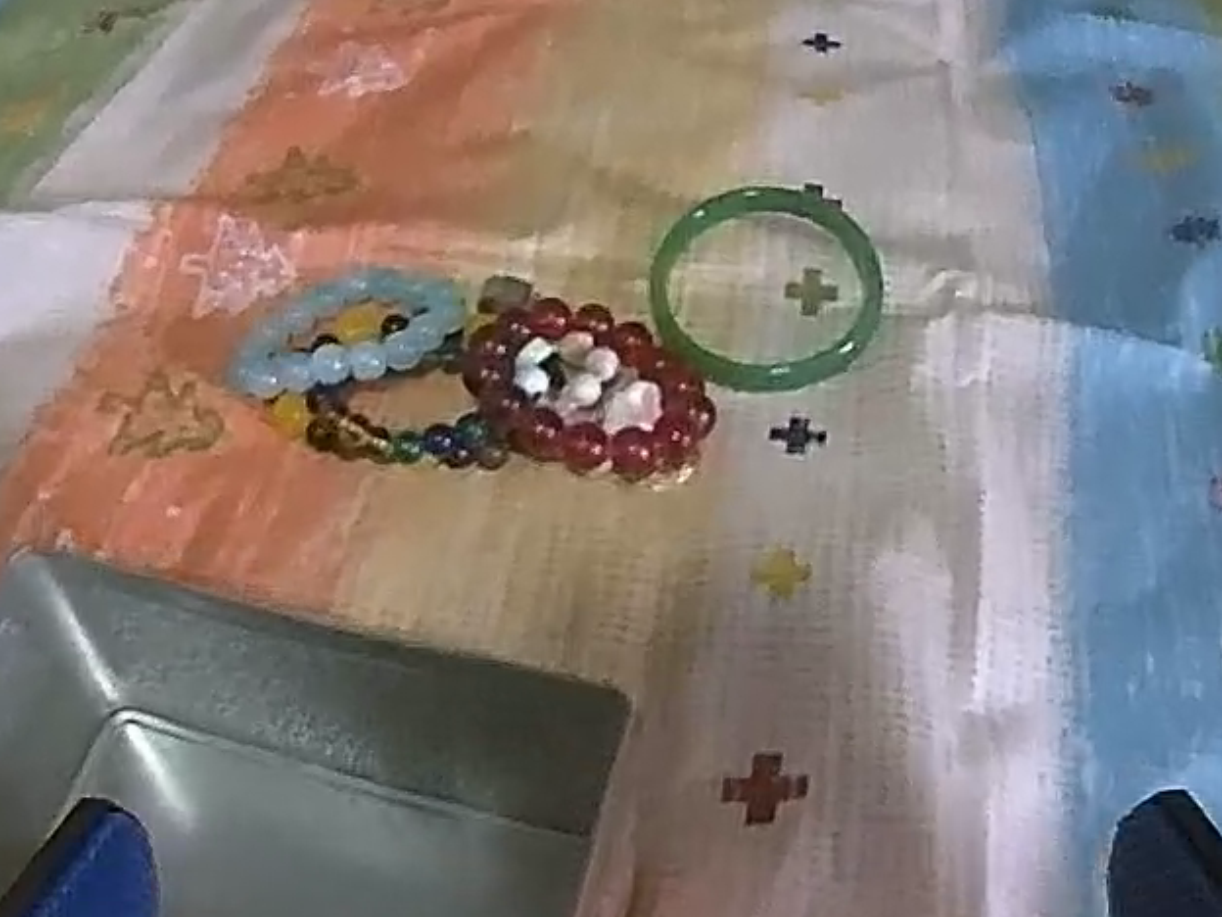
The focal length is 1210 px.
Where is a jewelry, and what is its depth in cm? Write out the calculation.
Pixel: (825, 212)
Edge pixels: (651, 289), (882, 289)
Span in the image = 882 − 651 = 231 px
Actual span ≈ 7.4 cm
Distance from the camera = focal length × actual span / span in the image = 1210 × 7.4 / 231 = 38.8 cm
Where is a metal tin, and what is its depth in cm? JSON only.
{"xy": [388, 831], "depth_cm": 26.3}
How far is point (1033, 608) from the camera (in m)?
0.308
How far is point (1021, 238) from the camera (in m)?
0.407
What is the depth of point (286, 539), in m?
0.324
